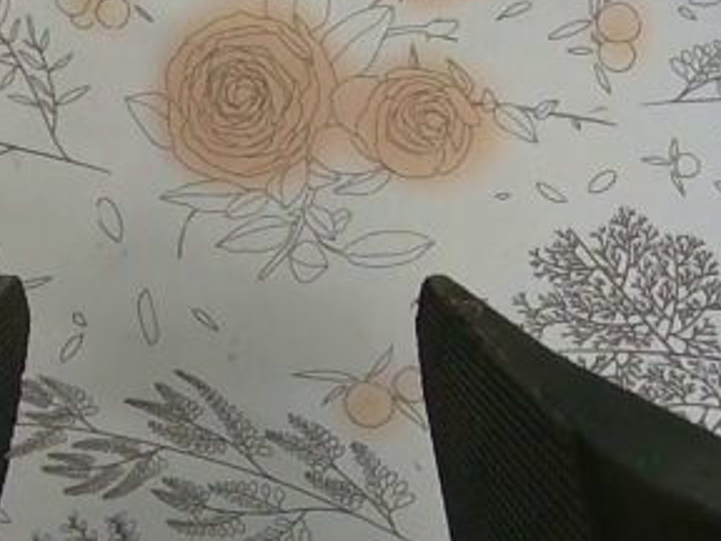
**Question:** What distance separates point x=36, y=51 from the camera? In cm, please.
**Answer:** 22

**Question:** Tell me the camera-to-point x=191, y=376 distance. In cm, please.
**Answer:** 23

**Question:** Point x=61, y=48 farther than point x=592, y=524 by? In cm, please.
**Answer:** 14

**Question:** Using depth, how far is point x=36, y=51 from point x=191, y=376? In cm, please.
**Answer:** 9

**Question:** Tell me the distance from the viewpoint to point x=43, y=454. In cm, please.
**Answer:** 23

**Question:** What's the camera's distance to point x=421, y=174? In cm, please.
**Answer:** 23

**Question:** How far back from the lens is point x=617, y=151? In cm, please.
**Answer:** 24

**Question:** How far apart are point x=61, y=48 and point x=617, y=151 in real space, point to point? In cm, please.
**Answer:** 13

